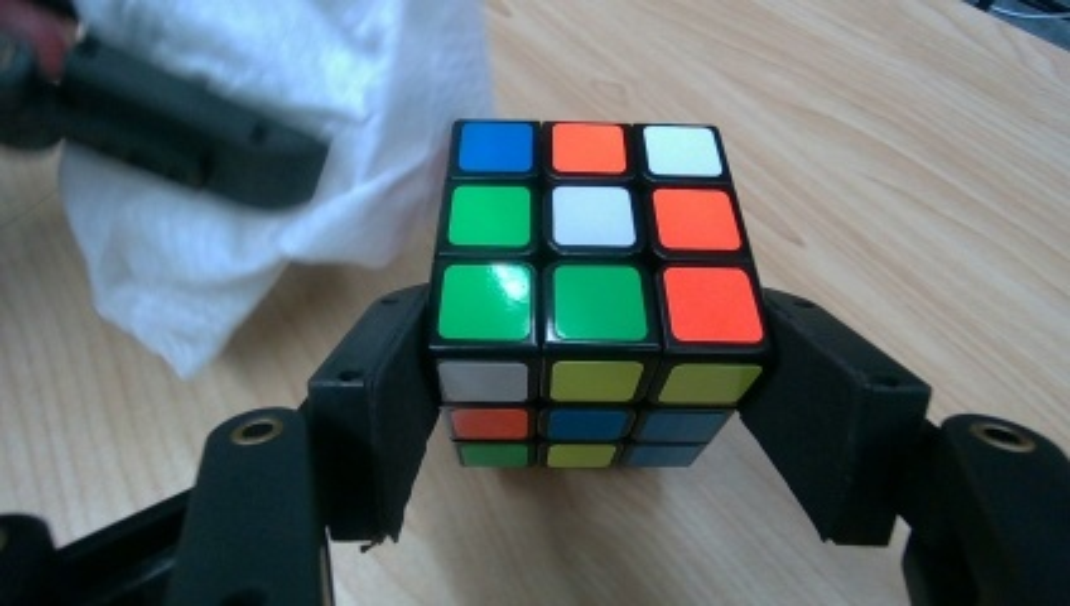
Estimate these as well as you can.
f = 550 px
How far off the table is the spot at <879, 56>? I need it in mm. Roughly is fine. It's 0mm up.
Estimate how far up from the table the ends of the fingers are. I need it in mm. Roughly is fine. The tips are 49mm up.
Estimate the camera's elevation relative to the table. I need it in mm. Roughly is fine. It's 147mm up.
